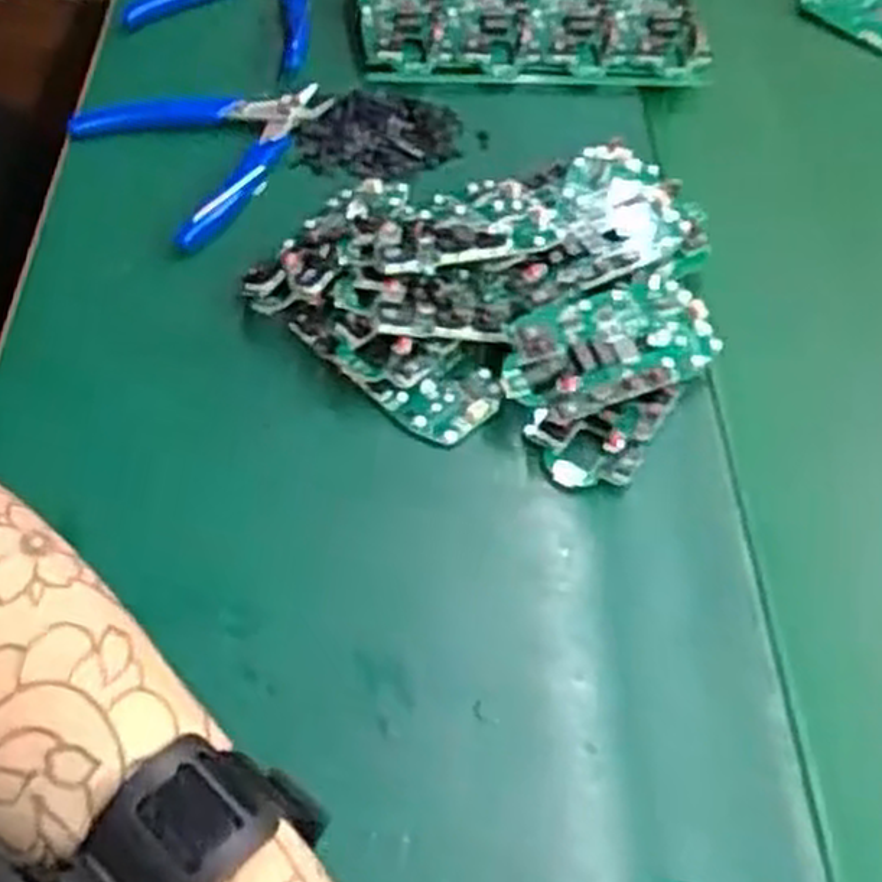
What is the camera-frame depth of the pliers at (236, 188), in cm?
56.1
